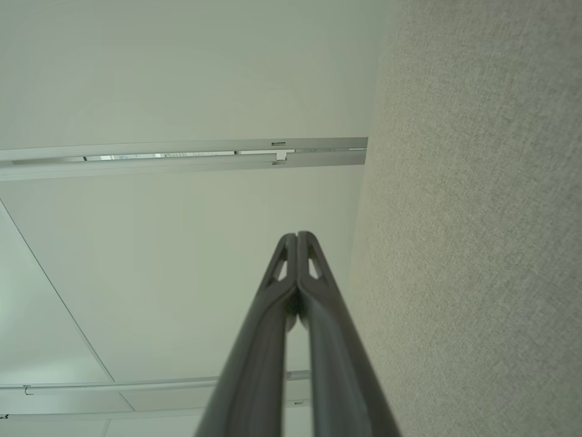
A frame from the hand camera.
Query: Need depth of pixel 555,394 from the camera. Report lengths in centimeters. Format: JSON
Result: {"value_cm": 14.5}
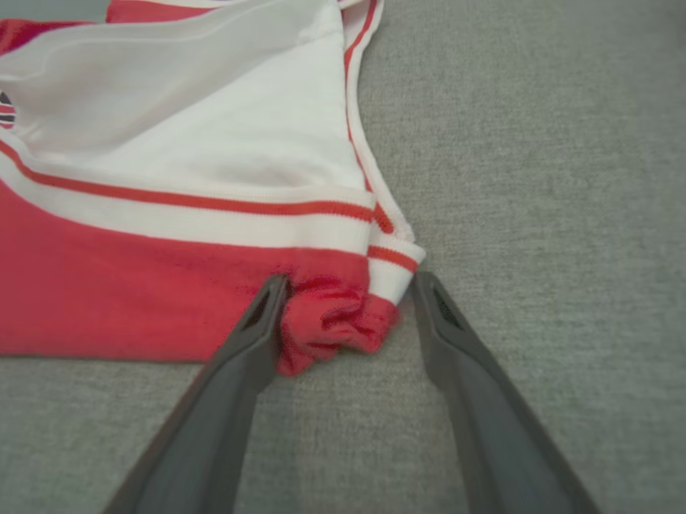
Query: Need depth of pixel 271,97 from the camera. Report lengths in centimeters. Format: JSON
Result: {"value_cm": 13.8}
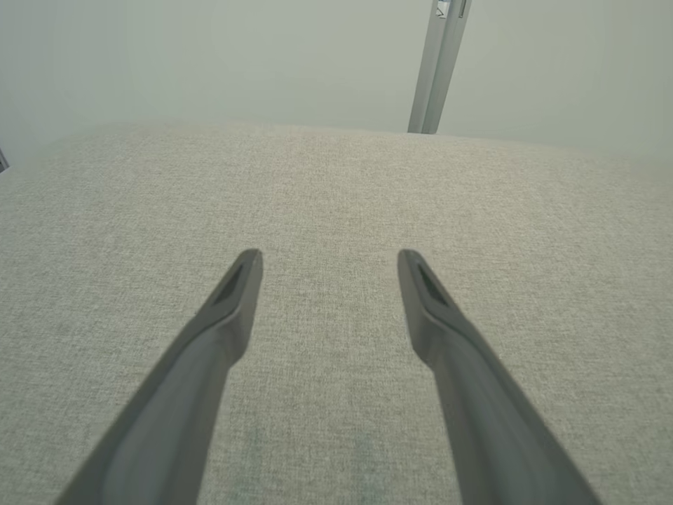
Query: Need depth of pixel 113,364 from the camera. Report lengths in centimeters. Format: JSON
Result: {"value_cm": 16.9}
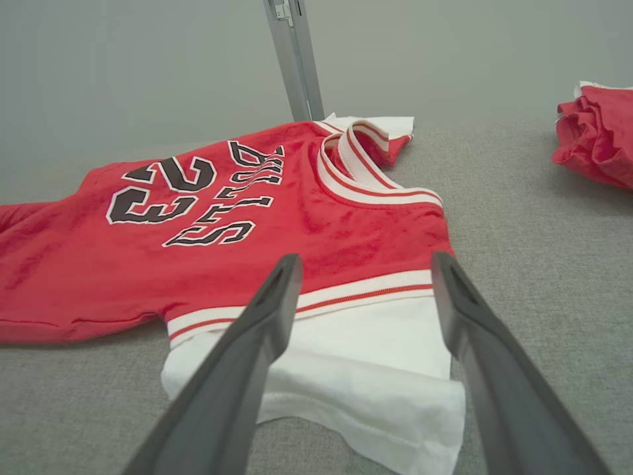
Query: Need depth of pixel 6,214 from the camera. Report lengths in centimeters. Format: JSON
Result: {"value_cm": 31.0}
